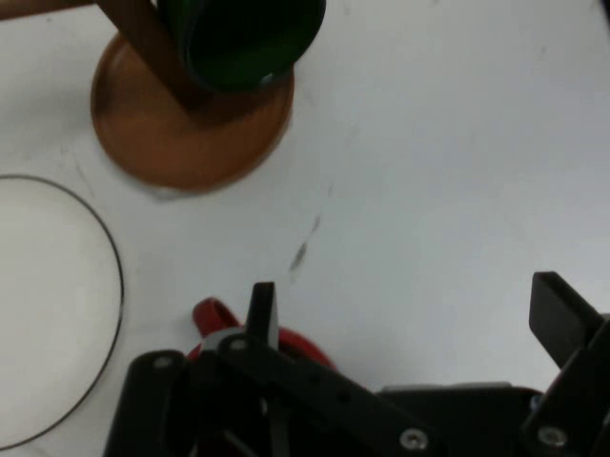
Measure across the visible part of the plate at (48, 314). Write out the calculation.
Real span ≈ 16.2 cm
Edge pixels: (61, 187), (61, 420)
Span in the image = 420 - 187 = 233 px
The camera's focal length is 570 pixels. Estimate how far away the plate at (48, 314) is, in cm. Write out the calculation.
Depth = focal length * real span / span in the image = 570 * 16.2 / 233 = 39.6 cm
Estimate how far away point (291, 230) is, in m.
0.39
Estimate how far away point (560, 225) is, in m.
0.37
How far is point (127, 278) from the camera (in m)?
0.40
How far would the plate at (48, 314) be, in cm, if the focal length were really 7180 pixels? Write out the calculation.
Depth = focal length * real span / span in the image = 7180 * 16.2 / 233 = 499.2 cm
